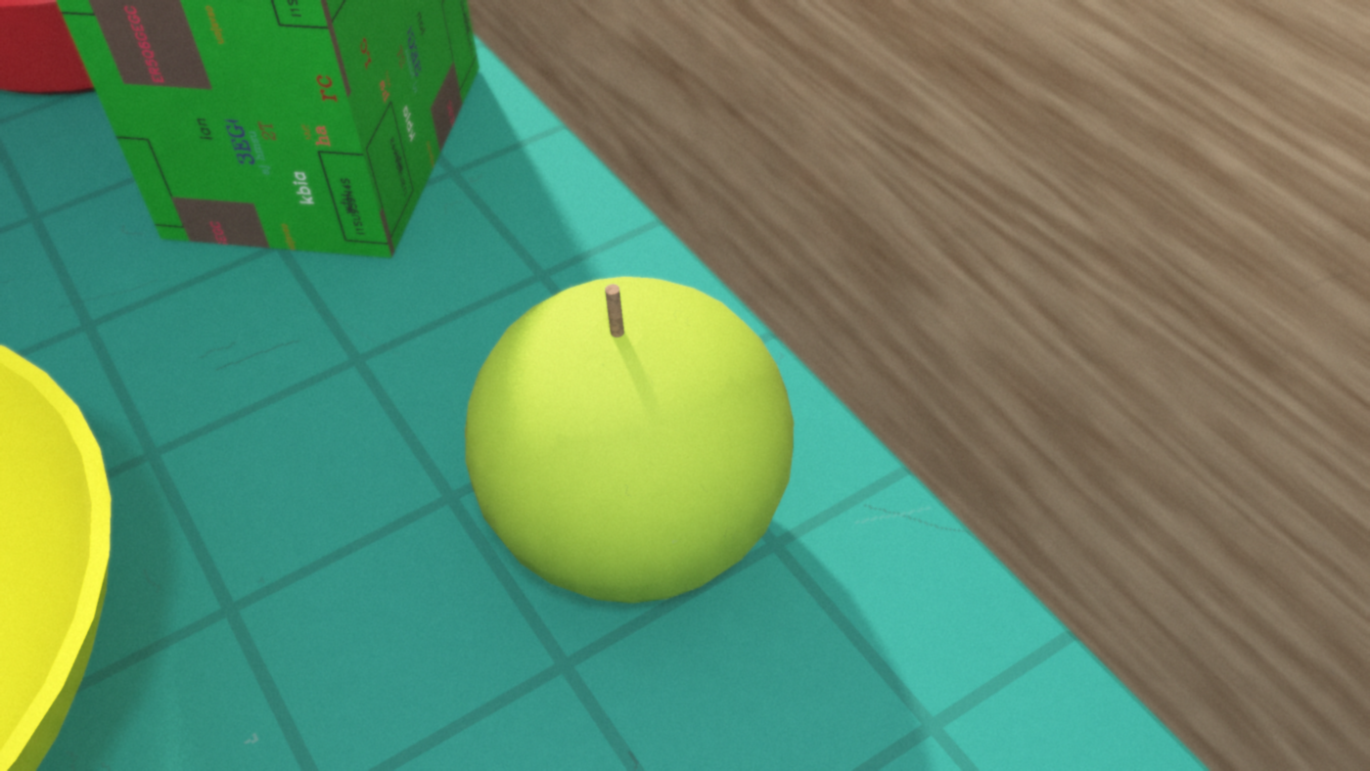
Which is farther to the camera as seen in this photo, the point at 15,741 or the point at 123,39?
the point at 123,39

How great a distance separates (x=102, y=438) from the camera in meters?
0.30

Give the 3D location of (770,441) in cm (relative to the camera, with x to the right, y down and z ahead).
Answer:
(1.5, 1.0, 23.7)

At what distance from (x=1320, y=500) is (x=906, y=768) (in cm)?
36.5

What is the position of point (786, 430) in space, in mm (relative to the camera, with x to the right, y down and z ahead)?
(18, 8, 244)

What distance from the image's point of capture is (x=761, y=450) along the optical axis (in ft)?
0.77

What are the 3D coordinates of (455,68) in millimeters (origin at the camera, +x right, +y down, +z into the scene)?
(-61, -84, 364)

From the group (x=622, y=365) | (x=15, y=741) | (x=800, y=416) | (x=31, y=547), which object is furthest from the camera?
(x=800, y=416)

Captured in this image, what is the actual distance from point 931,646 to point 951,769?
0.03 m

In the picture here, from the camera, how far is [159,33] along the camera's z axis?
293mm

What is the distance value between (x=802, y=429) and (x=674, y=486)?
7.0 cm

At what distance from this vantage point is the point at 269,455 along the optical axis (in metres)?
0.29

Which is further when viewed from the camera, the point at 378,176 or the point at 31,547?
the point at 378,176

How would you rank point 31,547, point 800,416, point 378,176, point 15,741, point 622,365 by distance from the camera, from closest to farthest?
point 15,741 < point 622,365 < point 31,547 < point 800,416 < point 378,176

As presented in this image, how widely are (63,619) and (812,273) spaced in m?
0.61

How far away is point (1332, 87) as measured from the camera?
0.45m

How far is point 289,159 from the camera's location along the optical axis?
314 millimetres

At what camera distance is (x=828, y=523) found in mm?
273

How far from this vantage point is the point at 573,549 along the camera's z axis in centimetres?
23.1

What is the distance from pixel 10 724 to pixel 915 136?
1.684 feet

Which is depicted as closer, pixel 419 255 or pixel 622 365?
pixel 622 365

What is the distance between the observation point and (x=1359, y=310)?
47.7cm

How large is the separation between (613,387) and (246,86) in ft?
0.42
